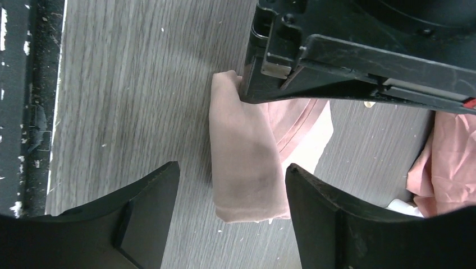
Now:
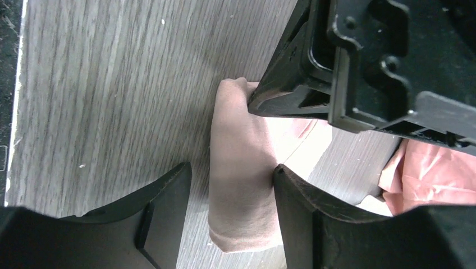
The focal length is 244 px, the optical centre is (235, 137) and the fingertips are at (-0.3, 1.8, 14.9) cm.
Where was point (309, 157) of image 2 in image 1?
[313, 149]
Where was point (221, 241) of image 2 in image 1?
[223, 213]
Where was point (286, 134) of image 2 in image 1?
[282, 121]
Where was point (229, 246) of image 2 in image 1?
[230, 216]
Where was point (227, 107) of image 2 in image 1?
[221, 97]
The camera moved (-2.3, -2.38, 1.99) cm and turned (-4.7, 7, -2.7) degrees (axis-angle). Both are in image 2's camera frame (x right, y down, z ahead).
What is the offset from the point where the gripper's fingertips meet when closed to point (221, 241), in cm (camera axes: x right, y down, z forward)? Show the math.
In image 1: (223, 213)
Lens distortion: small
With the camera's turn undone = (223, 213) rotated by (4.7, -7, 2.7) degrees = (190, 191)
Parallax in y = 191 - 241 = -50 px
Pixels from centre = 191 - 137 = 54 px
Depth = (focal length · move down - pixels from centre · move ahead) / parallax = (244 · (-2.38) - 54 · 1.99) / (-50) = (-580.72 - 107.46) / (-50) = -688.18 / (-50) = 13.8 cm
Right of the camera = (x - centre x) · depth / focal length = (221 - 235) · 13.8 / 244 = -0.8 cm
Down from the camera = (y - centre y) · depth / focal length = (241 - 137) · 13.8 / 244 = 5.9 cm
Offset = (right, down, depth) - fingertips = (-0.8, 5.9, 13.8) - (-0.3, 1.8, 14.9) = (-0.5, 4.1, -1.1) cm
Between the fingers? maybe
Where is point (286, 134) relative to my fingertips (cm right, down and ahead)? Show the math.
In image 1: (282, 121)
Lens distortion: small
With the camera's turn undone = (282, 121) rotated by (4.7, -7, 2.7) degrees = (253, 103)
Parallax in x = 253 - 286 = -33 px
Pixels from centre = 253 - 235 = 18 px
Depth = (focal length · move right - pixels from centre · move ahead) / parallax = (244 · (-2.3) - 18 · 1.99) / (-33) = (-561.2 - 35.82) / (-33) = -597.02 / (-33) = 18.1 cm
Right of the camera = (x - centre x) · depth / focal length = (286 - 235) · 18.1 / 244 = 3.8 cm
Down from the camera = (y - centre y) · depth / focal length = (134 - 137) · 18.1 / 244 = -0.2 cm
Offset = (right, down, depth) - fingertips = (3.8, -0.2, 18.1) - (-0.3, 1.8, 14.9) = (4.1, -2.0, 3.2) cm
Between the fingers? no
